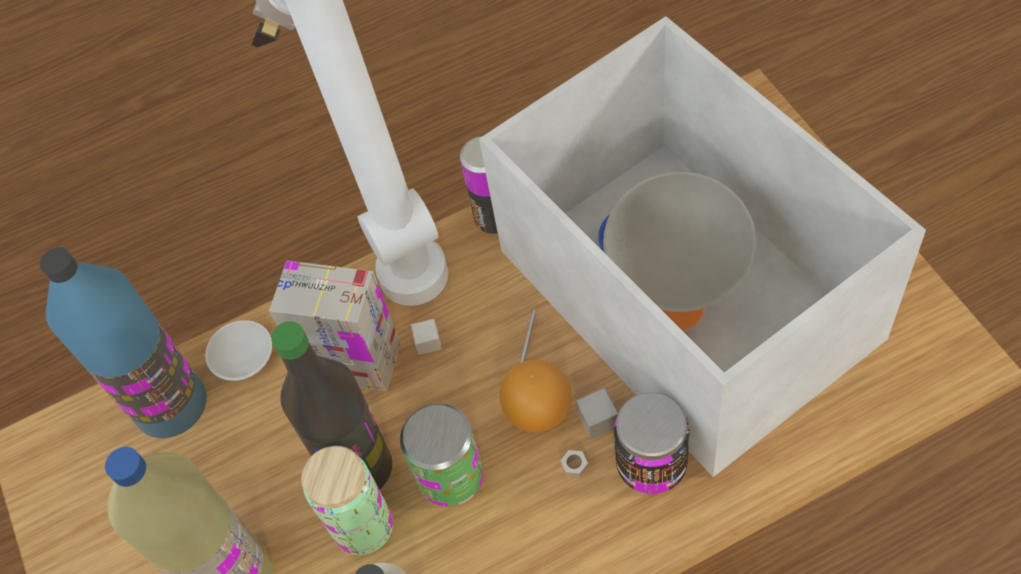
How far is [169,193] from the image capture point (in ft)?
8.235

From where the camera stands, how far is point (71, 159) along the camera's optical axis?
101.84 inches

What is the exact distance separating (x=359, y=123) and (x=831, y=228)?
51.3 centimetres

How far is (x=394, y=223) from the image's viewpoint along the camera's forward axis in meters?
1.304

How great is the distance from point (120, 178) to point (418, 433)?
157.7 centimetres

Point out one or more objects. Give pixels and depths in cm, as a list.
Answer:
- bottle (122, 344): 118.9 cm
- hex key (528, 336): 137.4 cm

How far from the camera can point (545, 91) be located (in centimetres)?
254.9

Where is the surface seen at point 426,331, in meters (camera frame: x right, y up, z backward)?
(-0.096, -0.052, -1.364)

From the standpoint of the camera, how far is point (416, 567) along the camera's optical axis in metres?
1.248

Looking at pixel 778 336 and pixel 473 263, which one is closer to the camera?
pixel 778 336

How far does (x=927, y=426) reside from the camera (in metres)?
1.271

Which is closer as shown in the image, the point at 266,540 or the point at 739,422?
the point at 739,422

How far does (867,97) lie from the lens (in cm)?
245.1

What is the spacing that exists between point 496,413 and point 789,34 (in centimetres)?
154.0

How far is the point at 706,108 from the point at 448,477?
50.9cm

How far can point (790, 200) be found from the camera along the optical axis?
1.311m

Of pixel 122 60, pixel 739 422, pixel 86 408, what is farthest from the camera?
pixel 122 60

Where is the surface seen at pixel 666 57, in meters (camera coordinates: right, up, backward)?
(0.178, 0.263, -1.357)
